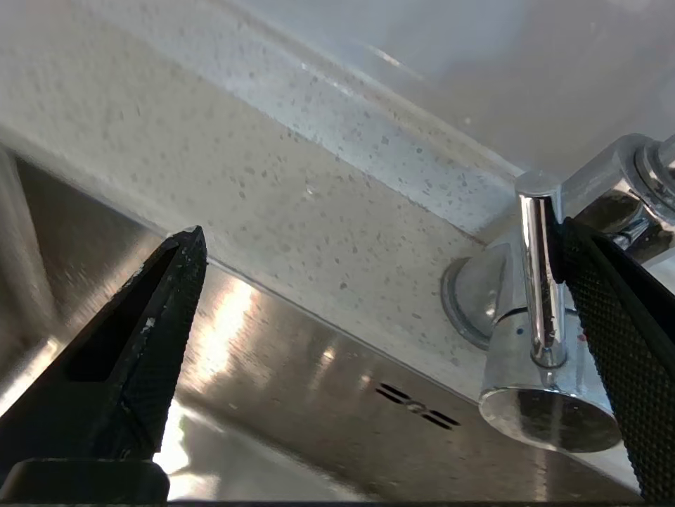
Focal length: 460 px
- What's the distance from my viewpoint to the spot at pixel column 645, row 435? No need to be exact.
- 8 cm
- How much greater is the camera distance to the spot at pixel column 455, row 402 than to the spot at pixel column 557, row 359? No need to be exact.
- 9 cm
- Check whether the spot at pixel column 301, row 294 lies at a greater depth than the spot at pixel column 318, row 451.
- no
- Please identify which of the spot at pixel column 252, row 277 and the spot at pixel column 271, row 144 is nearest the camera.
- the spot at pixel column 252, row 277
- What distance separates the spot at pixel column 645, row 435 from the spot at pixel column 252, row 277? No need to be exact.
- 17 cm
